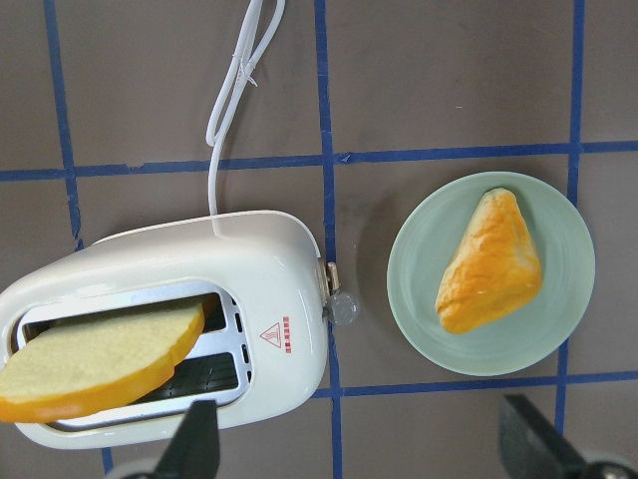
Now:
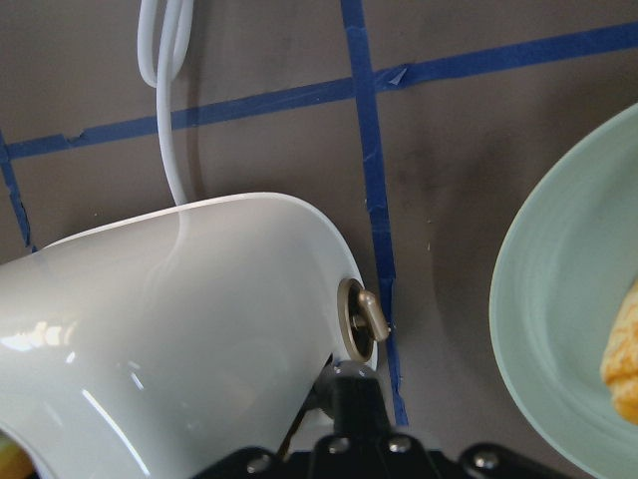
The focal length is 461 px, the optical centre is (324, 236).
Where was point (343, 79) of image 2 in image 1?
[317, 155]
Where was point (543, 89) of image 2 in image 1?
[411, 172]
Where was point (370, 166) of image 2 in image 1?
[327, 201]
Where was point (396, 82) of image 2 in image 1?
[345, 160]
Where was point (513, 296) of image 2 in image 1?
[396, 271]
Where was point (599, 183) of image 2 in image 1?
[434, 217]
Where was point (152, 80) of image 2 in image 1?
[212, 142]
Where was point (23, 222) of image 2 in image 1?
[75, 221]
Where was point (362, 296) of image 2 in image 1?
[329, 264]
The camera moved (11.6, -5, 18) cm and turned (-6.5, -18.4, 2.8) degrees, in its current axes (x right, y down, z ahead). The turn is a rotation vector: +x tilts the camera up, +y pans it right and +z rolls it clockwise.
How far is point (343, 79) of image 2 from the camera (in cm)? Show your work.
In image 1: (317, 155)
Lens distortion: small
Without the rotation = (317, 155) rotated by (6.5, 18.4, -2.8) degrees = (466, 91)
Shift in x = 466 - 343 = 123 px
Pixels from centre = 466 - 324 = 142 px
Depth = (focal length * move right - pixels from centre * move ahead) / shift = (461 * 11.6 - 142 * 18) / 123 = (5347.6 - 2556) / 123 = 2791.6 / 123 = 22.7 cm
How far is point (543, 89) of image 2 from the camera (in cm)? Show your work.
In image 1: (411, 172)
Lens distortion: small
Without the rotation = (411, 172) rotated by (6.5, 18.4, -2.8) degrees = (580, 97)
Shift in x = 580 - 543 = 37 px
Pixels from centre = 580 - 324 = 256 px
Depth = (focal length * move right - pixels from centre * move ahead) / shift = (461 * 11.6 - 256 * 18) / 37 = (5347.6 - 4608) / 37 = 739.6 / 37 = 20.0 cm
